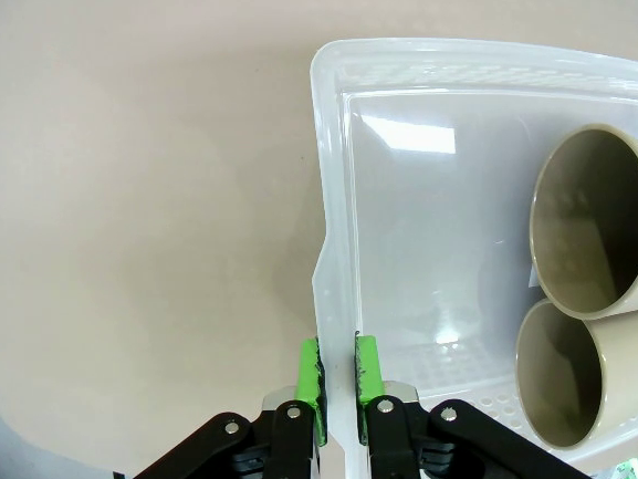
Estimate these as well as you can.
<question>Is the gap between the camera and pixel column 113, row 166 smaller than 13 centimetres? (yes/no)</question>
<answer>No.</answer>
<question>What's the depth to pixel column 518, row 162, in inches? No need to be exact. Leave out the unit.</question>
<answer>7</answer>
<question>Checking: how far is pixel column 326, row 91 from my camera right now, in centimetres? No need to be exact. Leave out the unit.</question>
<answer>12</answer>
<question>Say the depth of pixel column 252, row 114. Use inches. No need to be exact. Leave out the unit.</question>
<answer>8</answer>
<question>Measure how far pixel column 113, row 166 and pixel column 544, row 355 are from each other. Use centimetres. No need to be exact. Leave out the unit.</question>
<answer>28</answer>
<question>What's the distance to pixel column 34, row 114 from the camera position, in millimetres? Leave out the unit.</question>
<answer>214</answer>
